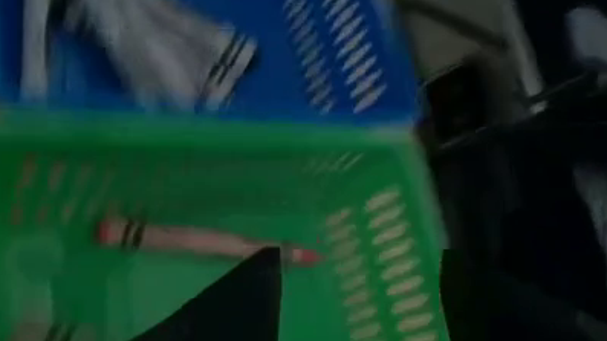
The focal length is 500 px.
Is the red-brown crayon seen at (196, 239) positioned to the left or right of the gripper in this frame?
Left.
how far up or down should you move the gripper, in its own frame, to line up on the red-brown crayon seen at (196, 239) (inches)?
Down: 1.0 inches.
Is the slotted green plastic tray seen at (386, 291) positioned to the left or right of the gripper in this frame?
Right.
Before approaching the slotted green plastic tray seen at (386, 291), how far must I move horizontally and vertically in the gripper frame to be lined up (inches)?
Right: 0.7 inches / down: 2.1 inches.
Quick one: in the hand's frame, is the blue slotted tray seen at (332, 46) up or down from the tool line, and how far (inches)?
Up: 1.5 inches.
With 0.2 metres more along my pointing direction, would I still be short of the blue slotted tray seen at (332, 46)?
Nope.
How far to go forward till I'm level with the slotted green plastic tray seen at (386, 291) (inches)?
3.1 inches.
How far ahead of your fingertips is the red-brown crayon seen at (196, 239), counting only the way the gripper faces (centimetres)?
6.8 centimetres.
